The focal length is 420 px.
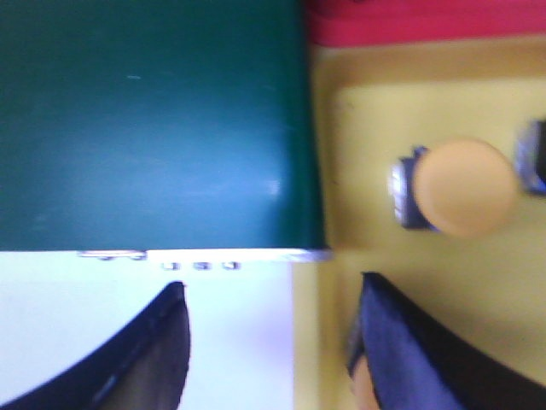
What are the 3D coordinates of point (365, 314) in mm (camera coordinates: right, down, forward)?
(25, 31, 109)

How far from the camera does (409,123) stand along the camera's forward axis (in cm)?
24.1

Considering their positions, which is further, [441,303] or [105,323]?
[105,323]

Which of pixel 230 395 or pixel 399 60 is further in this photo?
pixel 230 395

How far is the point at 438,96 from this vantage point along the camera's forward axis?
0.787 ft

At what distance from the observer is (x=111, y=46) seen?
0.189 m

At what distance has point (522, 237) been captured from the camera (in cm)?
23.3

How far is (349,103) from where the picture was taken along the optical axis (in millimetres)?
245

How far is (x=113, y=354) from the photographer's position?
0.258 ft

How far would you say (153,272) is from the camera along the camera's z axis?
0.259m

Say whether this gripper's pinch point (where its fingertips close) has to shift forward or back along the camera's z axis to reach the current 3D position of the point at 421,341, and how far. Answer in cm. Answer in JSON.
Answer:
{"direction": "back", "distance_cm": 3.6}

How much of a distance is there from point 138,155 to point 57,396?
0.439 ft

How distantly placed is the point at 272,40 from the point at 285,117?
33 millimetres

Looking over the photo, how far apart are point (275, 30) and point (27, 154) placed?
124 millimetres

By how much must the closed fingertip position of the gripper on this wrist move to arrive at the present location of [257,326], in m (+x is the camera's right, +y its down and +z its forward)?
(-0.011, 0.047, 0.136)

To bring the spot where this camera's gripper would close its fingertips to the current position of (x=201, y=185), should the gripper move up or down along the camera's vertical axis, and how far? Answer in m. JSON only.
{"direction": "up", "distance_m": 0.036}

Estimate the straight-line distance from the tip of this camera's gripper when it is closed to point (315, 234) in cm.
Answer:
6.7

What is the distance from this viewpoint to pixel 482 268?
235 millimetres

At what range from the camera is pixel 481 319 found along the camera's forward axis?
0.235 meters

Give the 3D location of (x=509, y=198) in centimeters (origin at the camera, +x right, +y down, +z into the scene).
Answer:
(9.2, 0.1, 16.3)

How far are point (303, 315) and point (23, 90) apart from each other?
17.3cm

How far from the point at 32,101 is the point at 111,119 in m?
0.038

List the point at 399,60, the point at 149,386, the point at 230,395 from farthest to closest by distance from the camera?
the point at 230,395 > the point at 399,60 > the point at 149,386

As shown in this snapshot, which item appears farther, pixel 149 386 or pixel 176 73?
pixel 176 73

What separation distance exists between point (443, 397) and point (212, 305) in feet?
0.667

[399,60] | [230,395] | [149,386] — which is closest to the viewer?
[149,386]

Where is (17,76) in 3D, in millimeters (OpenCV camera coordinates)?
(-116, -54, 194)
